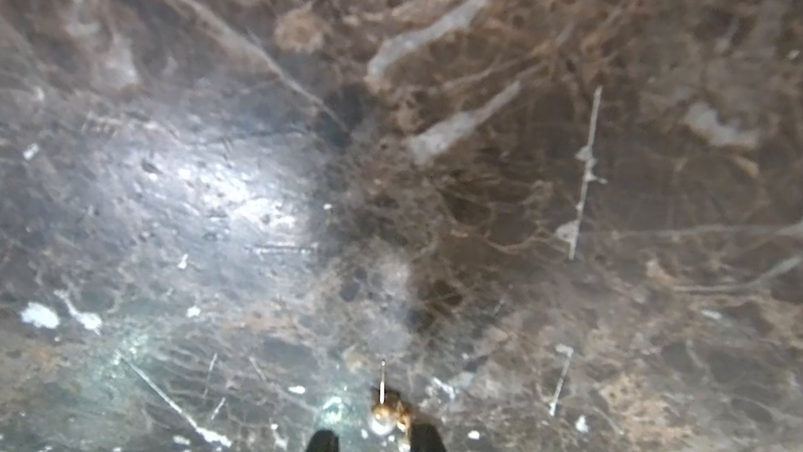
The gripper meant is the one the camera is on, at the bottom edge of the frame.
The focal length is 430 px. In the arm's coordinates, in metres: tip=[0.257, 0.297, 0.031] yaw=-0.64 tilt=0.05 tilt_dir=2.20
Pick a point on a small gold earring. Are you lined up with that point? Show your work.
Small gold earring: pixel (386, 413)
Where the gripper would land: (380, 379)
Gap right in the image: about 0.002 m
Gap up in the image: about -0.012 m
Image right, in the arm's axes = (cos(yaw), sin(yaw)) = (cos(-0.64), sin(-0.64)) = (0.802, -0.597)
Image up, in the arm's axes = (-sin(yaw), cos(yaw)) = (0.597, 0.802)
Move = gap right * image right + gap up * image up = 0.002 * (0.802, -0.597) + (-0.012) * (0.597, 0.802) = (-0.006, -0.011) m
Goal = tip + move = (0.257, 0.297) + (-0.006, -0.011) = (0.251, 0.286) m
Length of the move = sqrt((-0.006)^2 + (-0.011)^2) = 0.013 m
Lined up (within 0.02 m)? 0.013 < 0.02, so yes
